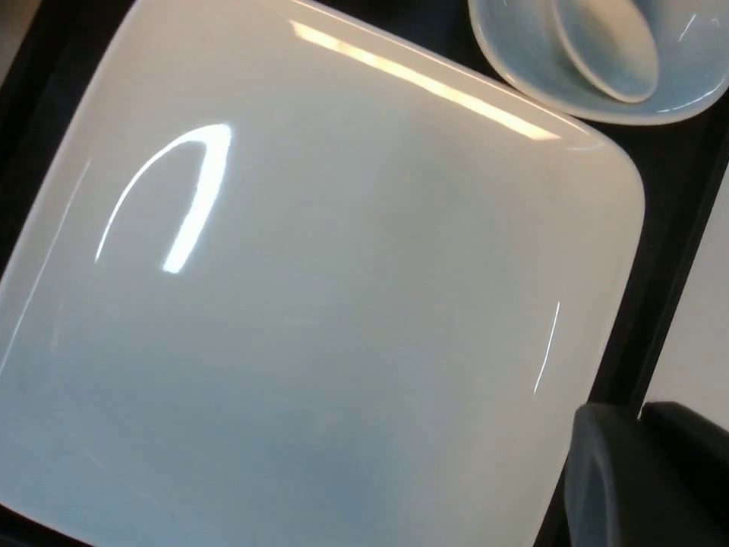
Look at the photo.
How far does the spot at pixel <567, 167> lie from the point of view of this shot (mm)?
304
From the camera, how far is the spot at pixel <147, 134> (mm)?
283
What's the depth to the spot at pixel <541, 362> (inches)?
11.8
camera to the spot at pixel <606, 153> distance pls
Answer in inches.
11.9
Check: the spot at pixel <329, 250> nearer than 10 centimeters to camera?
No
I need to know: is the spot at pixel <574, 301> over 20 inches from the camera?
No
